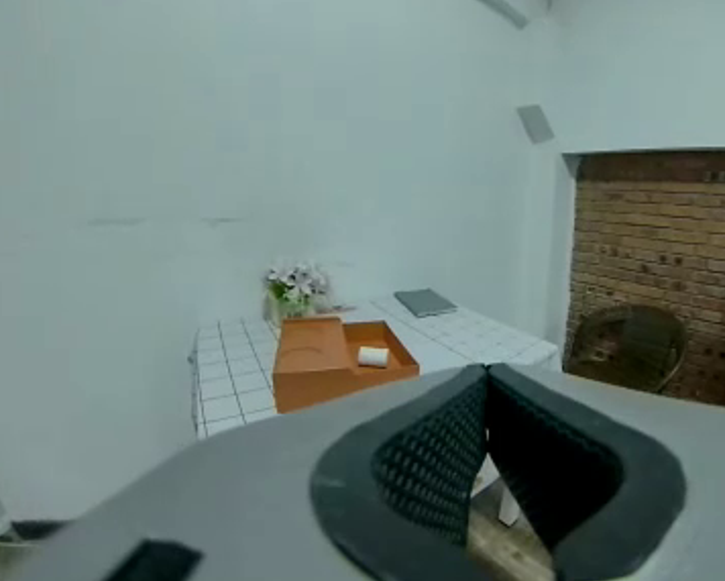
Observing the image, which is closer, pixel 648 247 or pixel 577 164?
pixel 648 247

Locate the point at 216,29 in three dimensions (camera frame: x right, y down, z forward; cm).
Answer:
(-47.4, -67.5, 69.9)

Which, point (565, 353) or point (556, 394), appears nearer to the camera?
point (556, 394)

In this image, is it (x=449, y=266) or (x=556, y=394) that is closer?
(x=556, y=394)

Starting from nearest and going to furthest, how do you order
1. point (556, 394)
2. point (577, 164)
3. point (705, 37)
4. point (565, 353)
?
point (556, 394) → point (705, 37) → point (577, 164) → point (565, 353)

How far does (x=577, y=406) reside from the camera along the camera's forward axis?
0.065 meters

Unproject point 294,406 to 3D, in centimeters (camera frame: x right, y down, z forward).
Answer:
(-12.8, 20.9, 59.0)

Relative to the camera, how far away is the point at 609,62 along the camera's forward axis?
83.4 centimetres

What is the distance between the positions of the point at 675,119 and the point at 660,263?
687 millimetres

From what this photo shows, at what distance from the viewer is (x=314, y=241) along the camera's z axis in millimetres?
1009

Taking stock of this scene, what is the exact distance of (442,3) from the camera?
0.897 m

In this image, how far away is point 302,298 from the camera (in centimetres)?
86.4

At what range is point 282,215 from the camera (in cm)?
94.8

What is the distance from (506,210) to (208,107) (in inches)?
50.25

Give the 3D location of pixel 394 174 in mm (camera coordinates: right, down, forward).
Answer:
(97, -410, 1056)

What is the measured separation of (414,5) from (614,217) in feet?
4.502

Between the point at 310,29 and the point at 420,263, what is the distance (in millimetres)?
916

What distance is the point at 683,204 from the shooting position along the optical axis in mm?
820

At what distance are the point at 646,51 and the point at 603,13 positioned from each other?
1.126 ft

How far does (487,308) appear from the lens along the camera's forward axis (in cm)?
144.3

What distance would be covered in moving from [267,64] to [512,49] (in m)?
1.178

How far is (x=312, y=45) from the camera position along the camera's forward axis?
0.810 meters

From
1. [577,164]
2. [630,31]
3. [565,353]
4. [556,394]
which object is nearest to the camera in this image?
[556,394]
